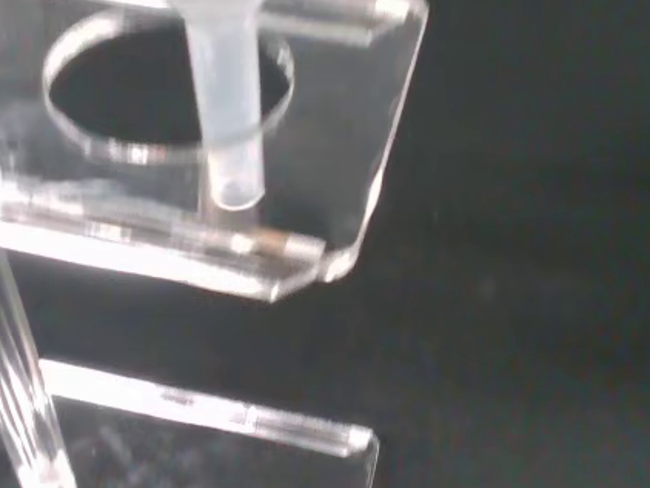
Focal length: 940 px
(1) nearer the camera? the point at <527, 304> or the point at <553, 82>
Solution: the point at <527, 304>
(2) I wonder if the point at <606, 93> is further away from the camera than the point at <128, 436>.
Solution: yes
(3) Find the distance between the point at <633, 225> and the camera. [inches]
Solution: roughly 16.0 in
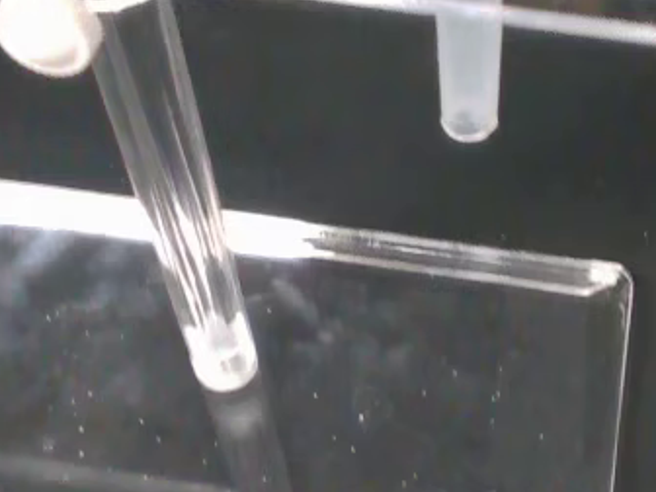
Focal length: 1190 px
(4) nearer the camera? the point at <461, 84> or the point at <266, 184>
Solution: the point at <461, 84>
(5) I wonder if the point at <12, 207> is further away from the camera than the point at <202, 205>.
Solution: yes
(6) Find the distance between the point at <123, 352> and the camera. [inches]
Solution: roughly 12.4 in
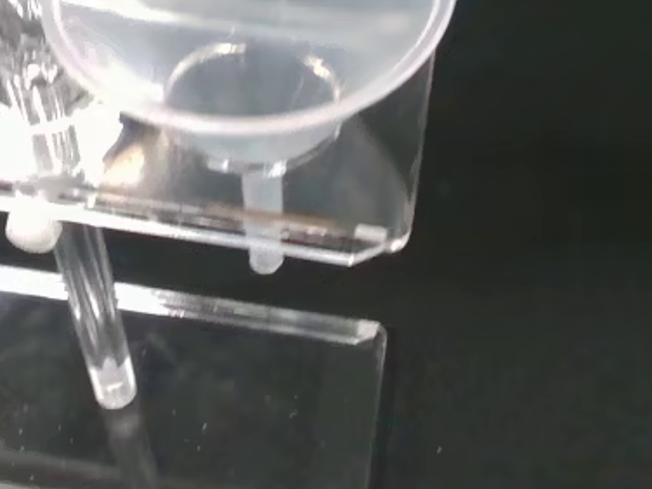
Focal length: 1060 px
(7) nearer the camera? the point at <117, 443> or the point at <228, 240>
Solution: the point at <228, 240>
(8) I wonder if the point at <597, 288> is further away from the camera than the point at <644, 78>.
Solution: no
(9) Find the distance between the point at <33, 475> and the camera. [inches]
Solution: roughly 15.3 in
